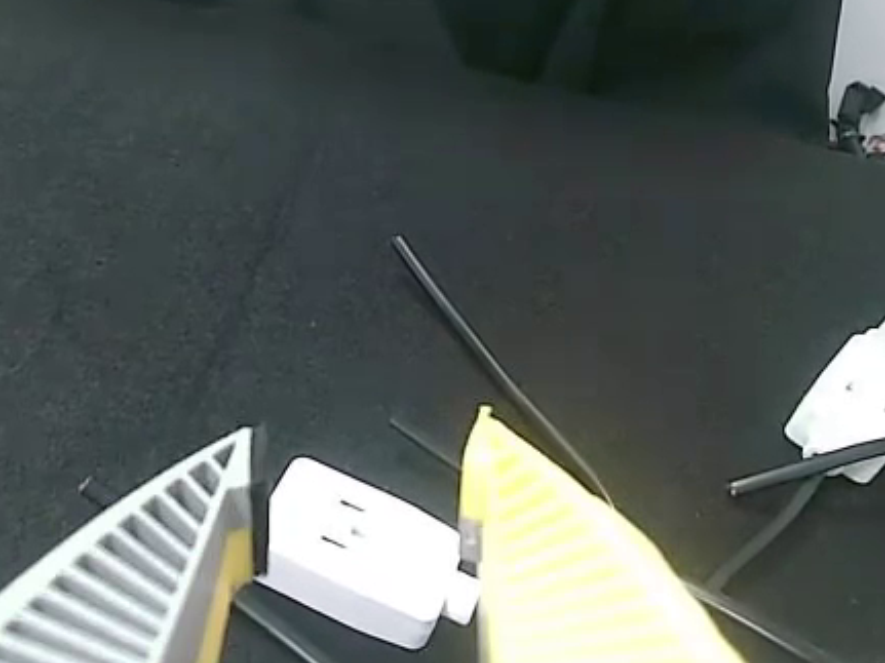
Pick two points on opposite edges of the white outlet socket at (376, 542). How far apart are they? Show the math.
Physical span: about 3.3 cm
Opposite edges: (341, 622), (397, 496)
Span in the image = sqrt((397 - 341)^2 + (622 - 496)^2) = 138 px
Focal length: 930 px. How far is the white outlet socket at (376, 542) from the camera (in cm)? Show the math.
Depth = focal length * physical span / span in the image = 930 * 3.3 / 138 = 22.2 cm
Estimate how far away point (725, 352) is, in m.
0.321
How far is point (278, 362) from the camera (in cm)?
29.2
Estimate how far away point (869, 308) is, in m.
0.348
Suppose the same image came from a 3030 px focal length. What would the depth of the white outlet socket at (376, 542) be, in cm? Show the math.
Depth = focal length * physical span / span in the image = 3030 * 3.3 / 138 = 72.5 cm
